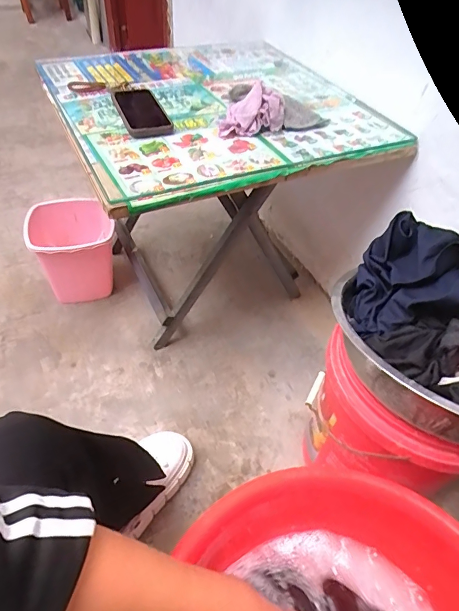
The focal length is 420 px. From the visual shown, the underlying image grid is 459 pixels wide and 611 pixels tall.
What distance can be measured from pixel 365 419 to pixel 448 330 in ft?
0.570

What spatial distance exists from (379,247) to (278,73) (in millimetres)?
576

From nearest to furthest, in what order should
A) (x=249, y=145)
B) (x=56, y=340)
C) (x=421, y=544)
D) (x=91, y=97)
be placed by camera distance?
1. (x=421, y=544)
2. (x=249, y=145)
3. (x=91, y=97)
4. (x=56, y=340)

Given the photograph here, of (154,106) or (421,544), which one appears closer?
(421,544)

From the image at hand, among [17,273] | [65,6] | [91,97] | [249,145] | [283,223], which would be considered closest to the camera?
[249,145]

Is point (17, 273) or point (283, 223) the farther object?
point (283, 223)

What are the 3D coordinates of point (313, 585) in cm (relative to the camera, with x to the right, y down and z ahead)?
(9.6, 32.0, 48.0)

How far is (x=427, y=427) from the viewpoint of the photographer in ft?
1.641

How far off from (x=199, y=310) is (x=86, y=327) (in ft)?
0.966

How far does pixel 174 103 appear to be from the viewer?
2.651 feet

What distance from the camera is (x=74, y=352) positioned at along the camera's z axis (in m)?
1.012

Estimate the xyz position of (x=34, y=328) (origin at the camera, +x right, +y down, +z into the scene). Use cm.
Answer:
(-48.6, 5.7, 104.5)

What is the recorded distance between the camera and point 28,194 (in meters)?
1.389

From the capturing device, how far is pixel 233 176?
25.72 inches

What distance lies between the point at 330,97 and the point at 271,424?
2.358 feet

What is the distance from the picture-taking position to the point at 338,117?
82.7 centimetres

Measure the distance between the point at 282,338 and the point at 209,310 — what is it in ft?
0.701

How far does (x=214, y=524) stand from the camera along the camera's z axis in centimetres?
42.8

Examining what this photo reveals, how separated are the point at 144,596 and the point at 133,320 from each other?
813mm

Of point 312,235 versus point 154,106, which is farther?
point 312,235

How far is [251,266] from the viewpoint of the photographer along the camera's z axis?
124.4 cm

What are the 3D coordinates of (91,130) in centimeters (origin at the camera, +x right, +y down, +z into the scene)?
(-23.7, -30.2, 72.4)

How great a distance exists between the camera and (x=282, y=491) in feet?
1.557
